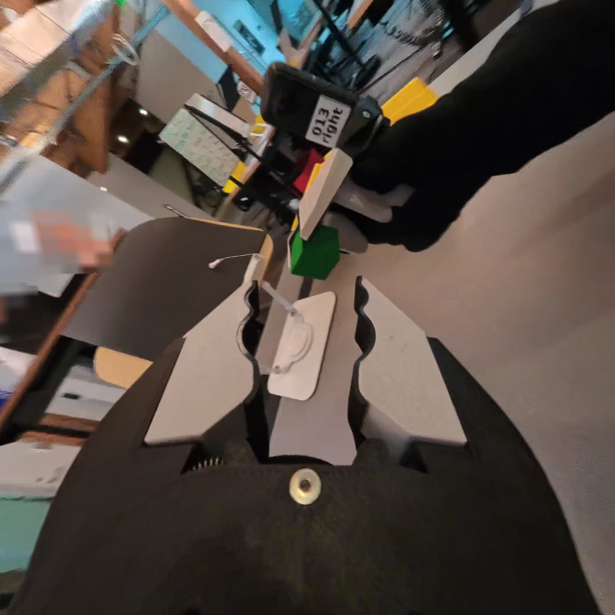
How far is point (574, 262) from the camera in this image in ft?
0.823

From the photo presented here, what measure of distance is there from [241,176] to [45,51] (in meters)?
2.254

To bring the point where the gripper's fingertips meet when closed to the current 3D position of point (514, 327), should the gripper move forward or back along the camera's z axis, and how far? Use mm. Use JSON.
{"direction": "forward", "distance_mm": 115}

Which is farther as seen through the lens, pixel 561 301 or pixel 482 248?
pixel 482 248

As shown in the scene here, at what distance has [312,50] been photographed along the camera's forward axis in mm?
3193

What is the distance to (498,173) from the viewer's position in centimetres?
20.9

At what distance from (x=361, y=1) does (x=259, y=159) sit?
85.7 centimetres

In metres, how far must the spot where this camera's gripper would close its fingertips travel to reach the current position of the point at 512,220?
0.313

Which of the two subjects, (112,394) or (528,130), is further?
(112,394)

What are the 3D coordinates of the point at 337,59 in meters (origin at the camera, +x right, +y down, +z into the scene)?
(0.454, -3.796, 3.953)

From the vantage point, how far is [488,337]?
0.924 feet

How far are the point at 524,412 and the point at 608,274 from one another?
142 mm

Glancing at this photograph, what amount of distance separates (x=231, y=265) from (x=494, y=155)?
40.1 cm

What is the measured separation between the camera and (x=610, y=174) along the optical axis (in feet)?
0.846

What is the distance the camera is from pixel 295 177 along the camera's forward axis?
266.4 centimetres

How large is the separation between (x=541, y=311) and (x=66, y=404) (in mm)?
4189

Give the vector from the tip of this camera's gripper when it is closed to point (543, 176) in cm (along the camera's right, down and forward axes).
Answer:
(28.2, -14.2, 15.7)

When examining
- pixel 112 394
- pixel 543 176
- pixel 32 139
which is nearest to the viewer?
pixel 543 176

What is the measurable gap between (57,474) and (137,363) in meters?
3.864

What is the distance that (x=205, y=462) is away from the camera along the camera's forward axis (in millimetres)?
65

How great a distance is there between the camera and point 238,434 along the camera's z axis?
7.0cm

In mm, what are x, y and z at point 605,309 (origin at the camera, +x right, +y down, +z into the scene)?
(255, 2, 221)

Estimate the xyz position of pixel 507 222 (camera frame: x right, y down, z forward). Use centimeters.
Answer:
(24.7, -10.5, 31.9)

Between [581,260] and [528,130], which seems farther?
[581,260]

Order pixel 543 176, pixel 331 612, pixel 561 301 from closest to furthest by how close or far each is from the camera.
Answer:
pixel 331 612 < pixel 561 301 < pixel 543 176

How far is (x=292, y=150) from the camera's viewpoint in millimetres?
3386

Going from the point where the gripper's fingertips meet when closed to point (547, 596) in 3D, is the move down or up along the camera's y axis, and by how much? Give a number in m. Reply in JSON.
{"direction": "down", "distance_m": 0.059}
